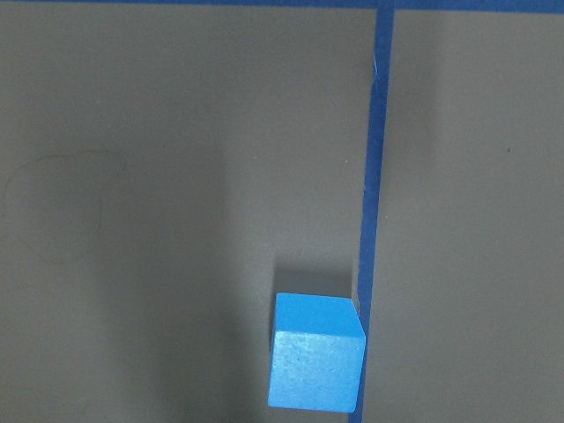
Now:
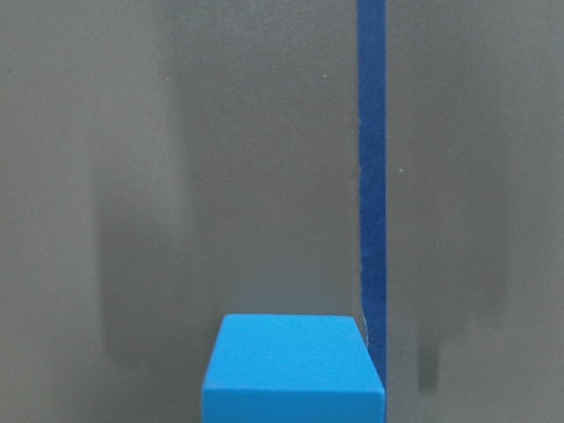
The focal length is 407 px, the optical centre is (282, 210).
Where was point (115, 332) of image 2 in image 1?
[209, 299]
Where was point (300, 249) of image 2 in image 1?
[323, 258]
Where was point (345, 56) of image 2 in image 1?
[358, 149]
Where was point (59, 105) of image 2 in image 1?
[188, 166]
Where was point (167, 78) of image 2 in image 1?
[253, 155]
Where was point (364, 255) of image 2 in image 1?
[360, 263]
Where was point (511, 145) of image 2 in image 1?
[453, 205]
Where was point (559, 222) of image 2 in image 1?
[478, 251]
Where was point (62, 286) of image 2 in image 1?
[180, 270]
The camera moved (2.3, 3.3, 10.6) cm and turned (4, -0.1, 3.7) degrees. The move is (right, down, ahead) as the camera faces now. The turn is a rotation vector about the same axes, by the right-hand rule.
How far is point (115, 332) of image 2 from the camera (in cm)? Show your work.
Same point in image 1: (209, 299)
Lens distortion: small
Without the rotation = (209, 299) rotated by (-4, 0.1, -3.7) degrees = (215, 334)
Disparity in x = 215 - 115 = 100 px
Pixels from centre = 215 - 282 = -67 px
Depth = (focal length * move right - pixels from centre * move ahead) / disparity = (407 * 2.3 - (-67) * 10.6) / 100 = (936.1 - (-710.2)) / 100 = 1646.3 / 100 = 16.5 cm
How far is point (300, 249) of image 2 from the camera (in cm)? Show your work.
Same point in image 1: (323, 258)
Lens distortion: small
Without the rotation = (323, 258) rotated by (-4, 0.1, -3.7) degrees = (328, 284)
Disparity in y = 284 - 249 = 35 px
Pixels from centre = 284 - 210 = 74 px
Depth = (focal length * move down - pixels from centre * move ahead) / disparity = (407 * 3.3 - 74 * 10.6) / 35 = (1343.1 - 784.4) / 35 = 558.7 / 35 = 16.0 cm
